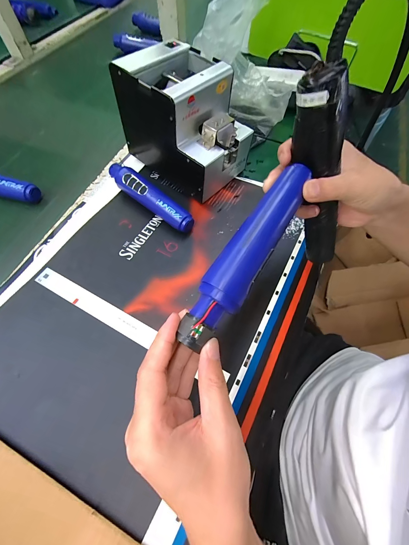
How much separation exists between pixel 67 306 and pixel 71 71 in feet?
2.126

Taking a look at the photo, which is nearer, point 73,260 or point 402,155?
point 73,260

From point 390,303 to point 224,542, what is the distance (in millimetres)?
1201

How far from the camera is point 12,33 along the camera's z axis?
58.0cm

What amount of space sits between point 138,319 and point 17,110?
0.574m

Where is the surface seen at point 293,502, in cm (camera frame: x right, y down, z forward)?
(12.8, 33.2, 34.2)

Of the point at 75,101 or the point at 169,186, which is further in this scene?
the point at 75,101

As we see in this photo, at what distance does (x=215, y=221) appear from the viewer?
0.393 metres

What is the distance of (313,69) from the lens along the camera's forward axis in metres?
0.187

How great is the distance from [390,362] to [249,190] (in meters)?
0.350

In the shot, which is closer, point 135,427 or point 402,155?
point 135,427

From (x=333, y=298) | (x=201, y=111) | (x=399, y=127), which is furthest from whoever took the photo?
(x=399, y=127)

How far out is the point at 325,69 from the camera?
185mm

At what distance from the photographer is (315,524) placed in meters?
0.317

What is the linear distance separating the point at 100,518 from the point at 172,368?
0.533ft

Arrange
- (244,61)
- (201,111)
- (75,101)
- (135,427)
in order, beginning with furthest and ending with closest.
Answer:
(75,101) → (244,61) → (201,111) → (135,427)

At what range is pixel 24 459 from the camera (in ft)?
0.774

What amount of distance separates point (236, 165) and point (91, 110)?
0.363m

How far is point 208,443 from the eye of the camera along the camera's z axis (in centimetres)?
15.4

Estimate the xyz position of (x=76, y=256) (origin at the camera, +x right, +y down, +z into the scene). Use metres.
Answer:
(-0.189, -0.024, 0.349)

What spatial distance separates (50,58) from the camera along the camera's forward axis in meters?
0.614

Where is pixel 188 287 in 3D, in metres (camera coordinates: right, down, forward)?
(-0.022, 0.021, 0.335)

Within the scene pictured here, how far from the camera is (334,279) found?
988 mm
